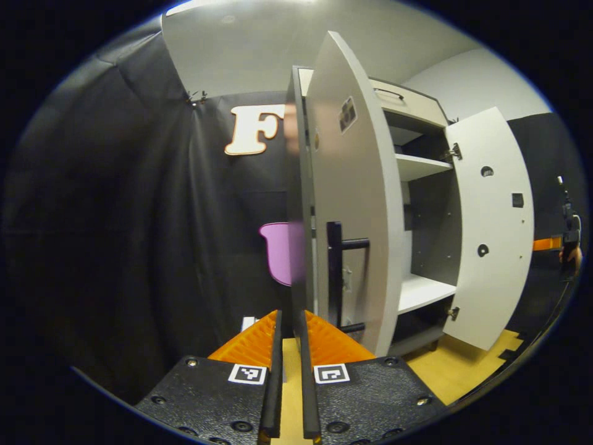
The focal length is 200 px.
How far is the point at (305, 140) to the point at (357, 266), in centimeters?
29 cm
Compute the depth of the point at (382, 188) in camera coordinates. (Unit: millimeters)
136 mm
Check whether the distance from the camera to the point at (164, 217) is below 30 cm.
no
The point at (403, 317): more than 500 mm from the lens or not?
yes
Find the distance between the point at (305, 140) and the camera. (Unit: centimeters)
36 cm
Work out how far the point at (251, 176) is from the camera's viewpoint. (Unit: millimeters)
742 mm
